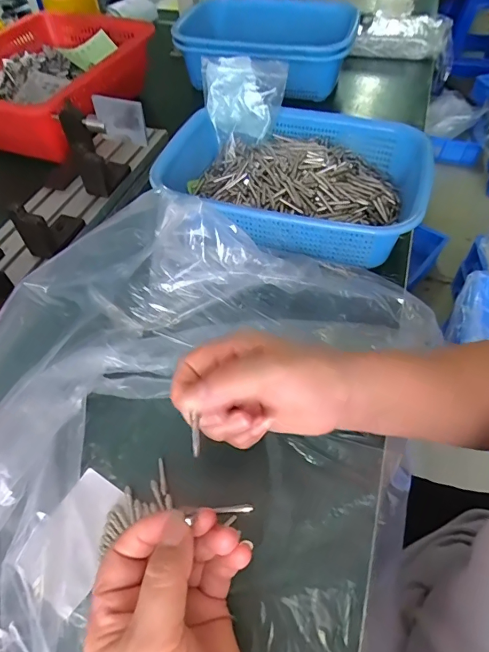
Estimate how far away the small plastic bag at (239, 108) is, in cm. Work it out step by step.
Endpoints: (233, 56), (233, 148)
Actual size ≈ 11.2 cm
Size in pixels = 148 − 56 = 92 px
Focal length ≈ 420 px
Depth = focal length × actual size / size in pixels = 420 × 11.2 / 92 = 51.1 cm
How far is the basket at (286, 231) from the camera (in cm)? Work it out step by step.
Endpoints: (159, 155), (427, 208)
Actual size ≈ 31.1 cm
Size in pixels = √((427 − 159)² + (208 − 155)²) = 273 px
Depth = focal length × actual size / size in pixels = 420 × 31.1 / 273 = 47.8 cm
